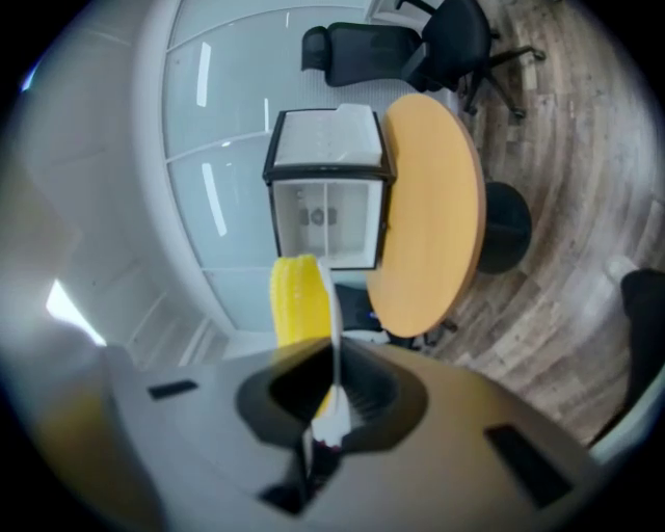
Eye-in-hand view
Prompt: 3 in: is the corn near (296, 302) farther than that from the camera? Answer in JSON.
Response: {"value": true}

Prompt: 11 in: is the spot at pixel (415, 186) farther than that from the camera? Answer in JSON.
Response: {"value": true}

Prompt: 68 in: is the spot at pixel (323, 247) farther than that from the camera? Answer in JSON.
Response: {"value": false}

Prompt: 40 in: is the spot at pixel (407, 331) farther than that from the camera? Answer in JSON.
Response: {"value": false}

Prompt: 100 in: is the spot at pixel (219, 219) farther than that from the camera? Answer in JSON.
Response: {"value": false}

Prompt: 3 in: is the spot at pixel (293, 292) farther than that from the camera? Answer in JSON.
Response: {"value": true}

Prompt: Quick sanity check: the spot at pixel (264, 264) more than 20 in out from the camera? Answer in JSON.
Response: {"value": true}

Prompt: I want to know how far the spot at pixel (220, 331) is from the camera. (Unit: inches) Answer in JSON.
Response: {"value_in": 76.8}

